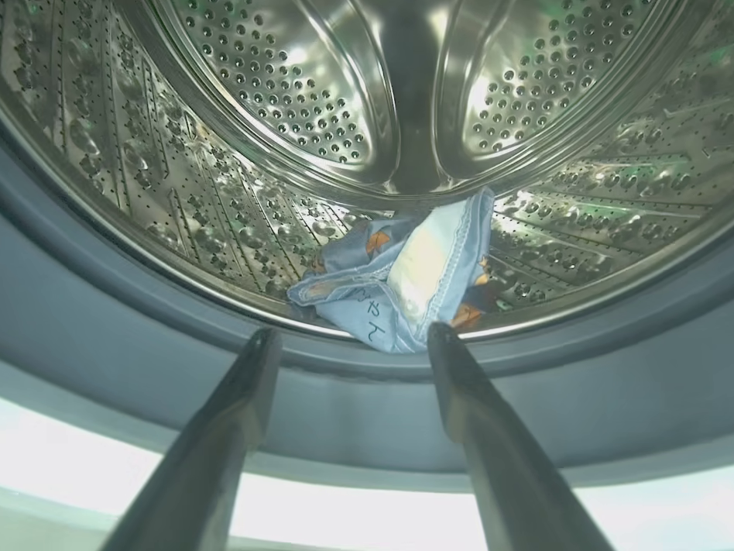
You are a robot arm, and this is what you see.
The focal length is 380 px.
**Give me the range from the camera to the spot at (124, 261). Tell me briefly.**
Close to 18.5 centimetres.

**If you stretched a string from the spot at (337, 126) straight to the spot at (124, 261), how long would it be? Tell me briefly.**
~30.6 centimetres

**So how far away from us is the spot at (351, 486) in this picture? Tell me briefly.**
18.0 centimetres.

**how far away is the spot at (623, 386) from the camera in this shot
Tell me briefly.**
It's 16.1 centimetres away.

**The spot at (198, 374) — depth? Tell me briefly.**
Close to 18.4 centimetres.

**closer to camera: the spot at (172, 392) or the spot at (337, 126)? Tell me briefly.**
Looks like the spot at (172, 392).

